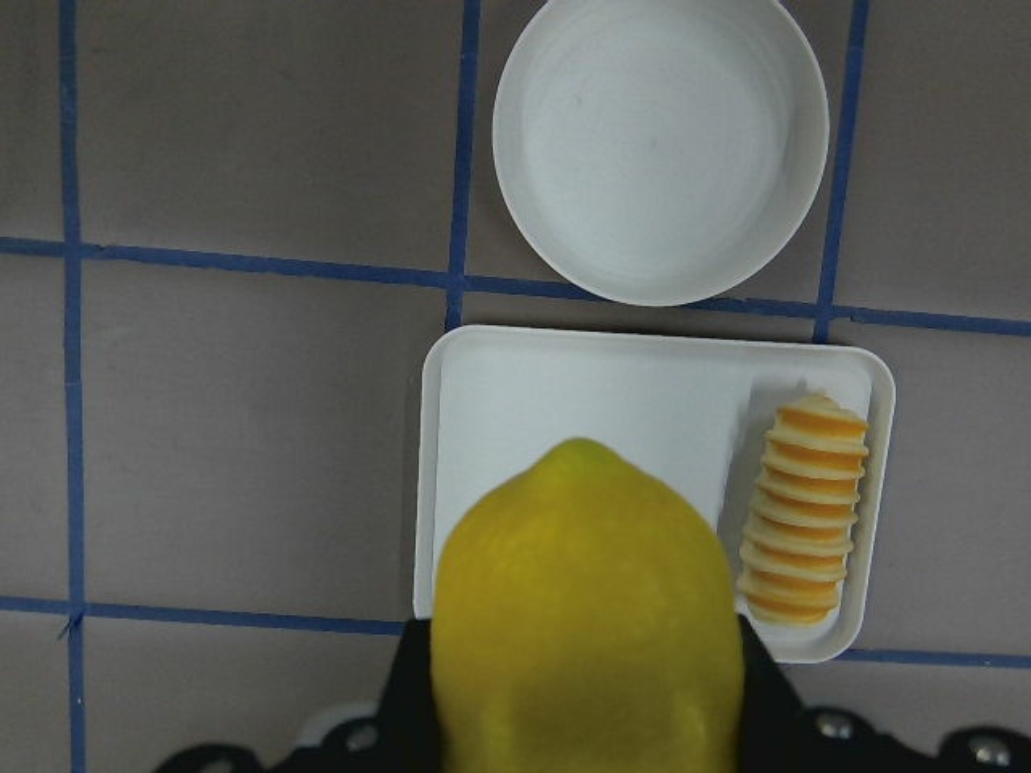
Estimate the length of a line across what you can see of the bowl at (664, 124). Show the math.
Actual size ≈ 19.6 cm
Edges: (493, 152), (827, 152)
Size in pixels = 827 − 493 = 334 px
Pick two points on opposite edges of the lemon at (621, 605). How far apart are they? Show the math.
Actual size ≈ 5.4 cm
Edges: (435, 605), (732, 605)
Size in pixels = 732 − 435 = 297 px
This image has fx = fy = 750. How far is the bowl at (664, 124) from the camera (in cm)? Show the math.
Distance = focal length × actual size ÷ size in pixels = 750 × 19.6 ÷ 334 = 44.0 cm
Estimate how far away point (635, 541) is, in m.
0.130
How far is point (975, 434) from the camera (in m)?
0.500
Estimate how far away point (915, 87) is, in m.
0.460
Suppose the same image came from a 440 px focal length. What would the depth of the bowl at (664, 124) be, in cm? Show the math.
Distance = focal length × actual size ÷ size in pixels = 440 × 19.6 ÷ 334 = 25.8 cm
